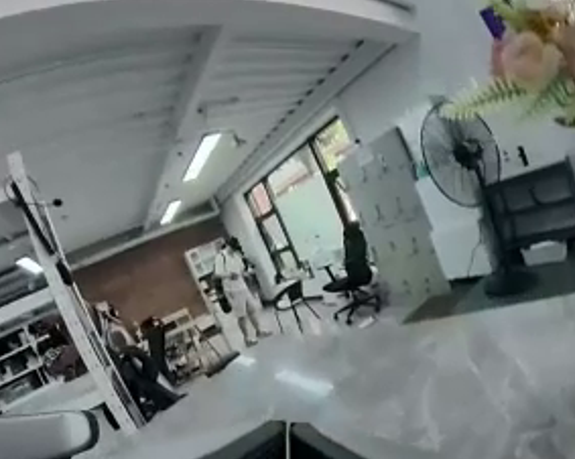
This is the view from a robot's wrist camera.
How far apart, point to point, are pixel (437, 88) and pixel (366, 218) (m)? 1.600 m
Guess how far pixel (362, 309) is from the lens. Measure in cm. 394.6 cm
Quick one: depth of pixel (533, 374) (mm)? 258 mm
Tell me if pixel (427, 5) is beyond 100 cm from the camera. yes
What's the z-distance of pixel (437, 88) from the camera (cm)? 283.6 cm
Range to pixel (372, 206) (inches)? 134.9 in
